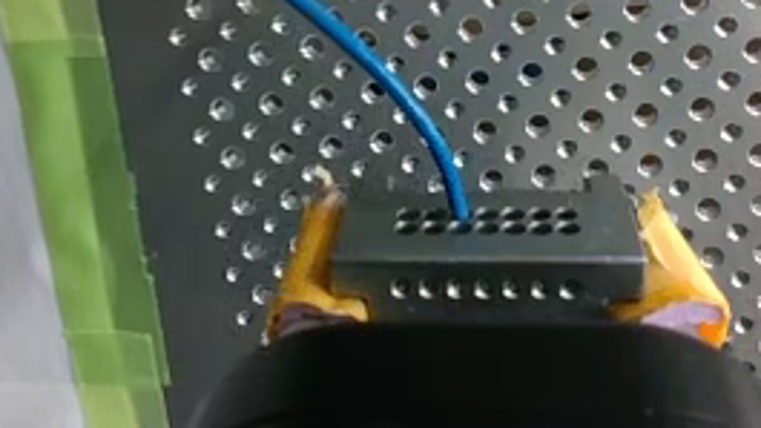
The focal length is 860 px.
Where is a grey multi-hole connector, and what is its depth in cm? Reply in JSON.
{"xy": [544, 259], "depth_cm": 11.0}
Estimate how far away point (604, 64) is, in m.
0.315
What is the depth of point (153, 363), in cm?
37.1
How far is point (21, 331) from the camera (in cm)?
37.7
